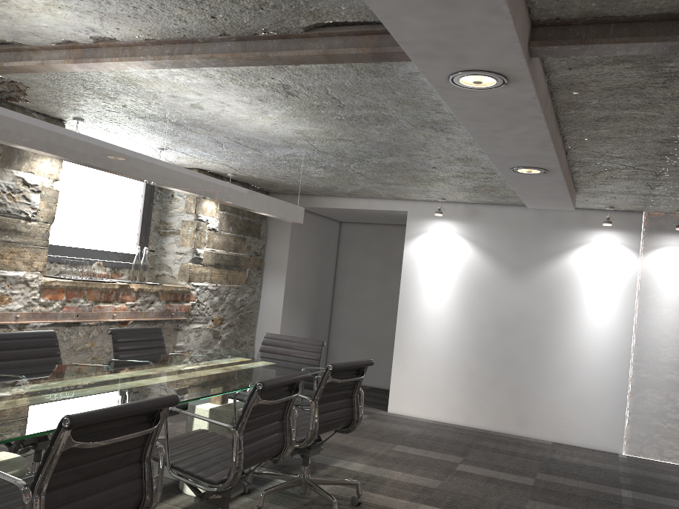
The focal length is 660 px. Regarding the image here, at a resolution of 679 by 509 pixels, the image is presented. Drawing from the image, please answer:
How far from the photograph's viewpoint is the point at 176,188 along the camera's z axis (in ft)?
10.6

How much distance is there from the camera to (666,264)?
2.93 meters

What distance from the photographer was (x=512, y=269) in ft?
20.4

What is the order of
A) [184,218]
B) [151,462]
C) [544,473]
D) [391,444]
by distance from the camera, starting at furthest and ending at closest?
[184,218] > [391,444] > [544,473] > [151,462]

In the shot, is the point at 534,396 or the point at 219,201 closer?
the point at 219,201

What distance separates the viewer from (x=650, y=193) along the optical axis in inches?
193

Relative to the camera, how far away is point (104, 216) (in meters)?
5.47

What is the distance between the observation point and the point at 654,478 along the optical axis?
8.51ft

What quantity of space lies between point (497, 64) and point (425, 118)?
1288mm

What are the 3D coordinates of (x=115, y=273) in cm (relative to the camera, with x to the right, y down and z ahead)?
(-192, 16, 564)

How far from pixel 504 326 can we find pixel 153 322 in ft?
10.5

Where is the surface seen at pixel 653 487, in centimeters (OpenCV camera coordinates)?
(126, 94, 262)

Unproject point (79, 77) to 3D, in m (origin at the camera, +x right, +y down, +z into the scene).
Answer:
(-1.31, -0.90, 3.34)

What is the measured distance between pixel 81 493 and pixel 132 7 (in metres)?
1.62

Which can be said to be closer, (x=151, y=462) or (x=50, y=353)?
(x=151, y=462)

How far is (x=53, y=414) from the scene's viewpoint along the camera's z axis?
2.25 meters

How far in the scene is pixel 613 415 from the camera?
19.0ft

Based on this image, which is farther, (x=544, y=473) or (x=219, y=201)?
(x=544, y=473)

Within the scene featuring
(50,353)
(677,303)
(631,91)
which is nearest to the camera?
(677,303)

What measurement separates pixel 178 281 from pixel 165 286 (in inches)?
15.2

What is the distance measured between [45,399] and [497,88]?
2016mm

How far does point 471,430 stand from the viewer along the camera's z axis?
240 inches

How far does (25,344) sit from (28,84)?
1.40m
